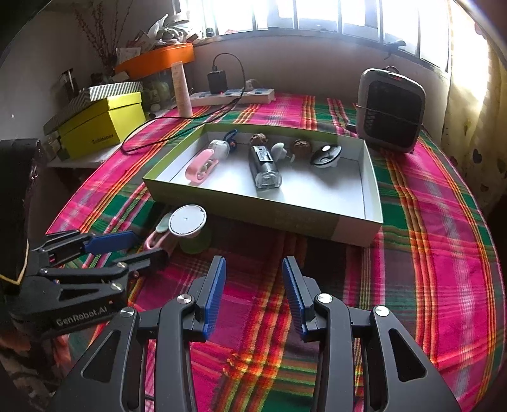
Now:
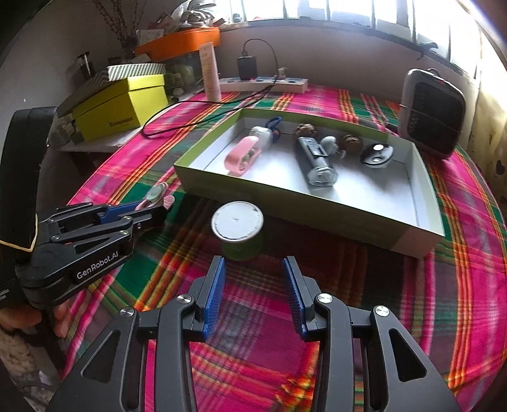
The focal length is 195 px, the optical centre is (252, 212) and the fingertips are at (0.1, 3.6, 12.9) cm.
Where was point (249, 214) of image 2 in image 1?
[197, 214]
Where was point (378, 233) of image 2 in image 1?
[313, 225]
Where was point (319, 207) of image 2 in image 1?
[261, 206]
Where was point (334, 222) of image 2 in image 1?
[273, 219]
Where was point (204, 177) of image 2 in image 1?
[169, 188]
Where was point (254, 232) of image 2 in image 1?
[198, 228]
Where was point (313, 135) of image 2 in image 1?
[265, 143]
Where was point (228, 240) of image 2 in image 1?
[178, 234]
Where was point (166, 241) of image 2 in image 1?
[138, 242]
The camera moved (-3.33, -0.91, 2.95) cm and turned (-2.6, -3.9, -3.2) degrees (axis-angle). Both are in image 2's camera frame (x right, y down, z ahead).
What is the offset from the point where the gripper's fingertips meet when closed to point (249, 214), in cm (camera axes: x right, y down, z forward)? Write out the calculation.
Match in image 1: (197, 214)
Lens distortion: small
With the camera's turn undone = (197, 214) rotated by (2.6, 3.9, 3.2) degrees = (211, 203)
Parallax in x = 211 - 249 = -38 px
Pixels from centre = 211 - 252 = -41 px
Depth = (focal length * move right - pixels from centre * move ahead) / parallax = (195 * (-3.33) - (-41) * 2.95) / (-38) = (-649.35 - (-120.95)) / (-38) = -528.4 / (-38) = 13.9 cm
Right of the camera = (x - centre x) * depth / focal length = (249 - 252) * 13.9 / 195 = -0.2 cm
Down from the camera = (y - centre y) * depth / focal length = (214 - 212) * 13.9 / 195 = 0.1 cm
From the fingertips = (right, down, depth) - fingertips = (-0.2, 0.1, 13.9) - (0.1, 3.6, 12.9) = (-0.3, -3.5, 1.0) cm
Would the fingertips close on that exact spot? no
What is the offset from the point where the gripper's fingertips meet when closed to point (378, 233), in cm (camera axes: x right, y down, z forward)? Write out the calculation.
Match in image 1: (313, 225)
Lens distortion: too large to triangulate
Estimated depth ≈ 12.4 cm
Right of the camera ≈ 9.6 cm
Down from the camera ≈ 1.6 cm
From the fingertips = (right, down, depth) - fingertips = (9.6, 1.6, 12.4) - (0.1, 3.6, 12.9) = (9.5, -2.0, -0.5) cm
Would the fingertips close on that exact spot? no
